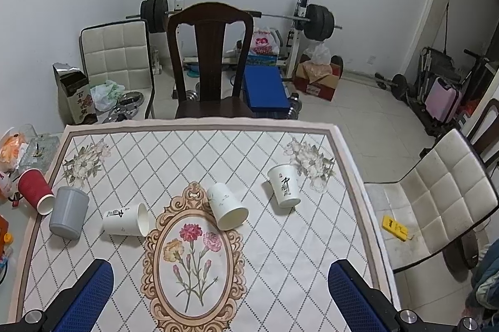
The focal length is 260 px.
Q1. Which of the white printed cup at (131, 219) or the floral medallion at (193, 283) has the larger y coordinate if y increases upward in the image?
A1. the white printed cup

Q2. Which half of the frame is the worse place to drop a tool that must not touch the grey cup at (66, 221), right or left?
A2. left

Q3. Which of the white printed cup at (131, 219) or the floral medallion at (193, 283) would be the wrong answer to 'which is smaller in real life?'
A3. the floral medallion

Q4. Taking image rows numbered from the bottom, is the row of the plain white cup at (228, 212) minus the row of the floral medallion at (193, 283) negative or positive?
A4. positive

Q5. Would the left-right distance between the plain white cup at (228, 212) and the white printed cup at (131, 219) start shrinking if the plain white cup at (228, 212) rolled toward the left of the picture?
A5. yes

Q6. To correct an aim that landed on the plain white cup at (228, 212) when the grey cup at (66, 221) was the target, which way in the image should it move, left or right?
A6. left

